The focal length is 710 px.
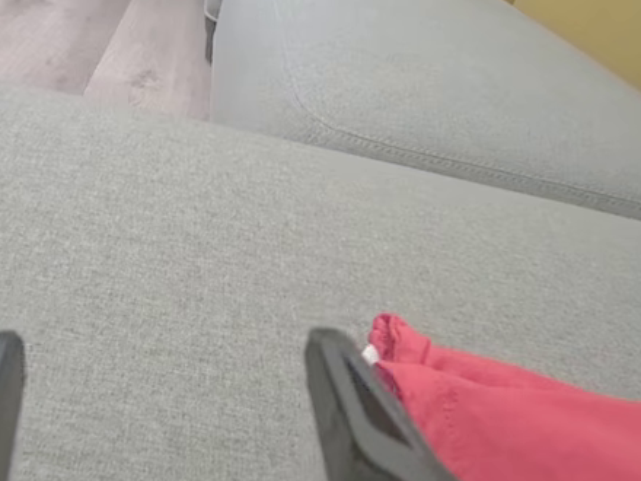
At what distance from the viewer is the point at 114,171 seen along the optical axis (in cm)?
35.0

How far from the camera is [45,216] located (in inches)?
11.65

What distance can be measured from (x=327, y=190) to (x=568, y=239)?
0.14 metres

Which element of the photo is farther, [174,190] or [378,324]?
[174,190]

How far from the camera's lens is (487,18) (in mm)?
1139

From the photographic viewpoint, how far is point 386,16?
0.96 m

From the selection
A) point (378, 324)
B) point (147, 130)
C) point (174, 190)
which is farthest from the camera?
point (147, 130)

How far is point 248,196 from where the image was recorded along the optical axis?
1.211 ft

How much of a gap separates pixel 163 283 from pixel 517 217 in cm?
25.0

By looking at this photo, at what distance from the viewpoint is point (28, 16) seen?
5.781 feet

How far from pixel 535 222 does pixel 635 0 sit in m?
0.99

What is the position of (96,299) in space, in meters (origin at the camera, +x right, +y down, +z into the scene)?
(-0.084, 0.022, 0.258)

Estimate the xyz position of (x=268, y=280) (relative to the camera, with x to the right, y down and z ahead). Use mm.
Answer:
(-22, 17, 303)

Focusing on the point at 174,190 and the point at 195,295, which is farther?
the point at 174,190

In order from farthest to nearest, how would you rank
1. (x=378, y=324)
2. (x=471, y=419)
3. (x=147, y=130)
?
(x=147, y=130) → (x=378, y=324) → (x=471, y=419)

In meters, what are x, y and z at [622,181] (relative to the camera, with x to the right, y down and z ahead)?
(0.273, -0.053, 0.737)

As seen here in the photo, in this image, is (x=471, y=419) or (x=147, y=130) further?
(x=147, y=130)

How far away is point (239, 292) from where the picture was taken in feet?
0.95

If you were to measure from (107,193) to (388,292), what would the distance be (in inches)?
5.37

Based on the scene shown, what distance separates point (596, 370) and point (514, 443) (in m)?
0.12

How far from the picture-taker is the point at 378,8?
99.3 cm

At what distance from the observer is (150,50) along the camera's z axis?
71.30 inches

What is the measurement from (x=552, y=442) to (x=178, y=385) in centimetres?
11.5
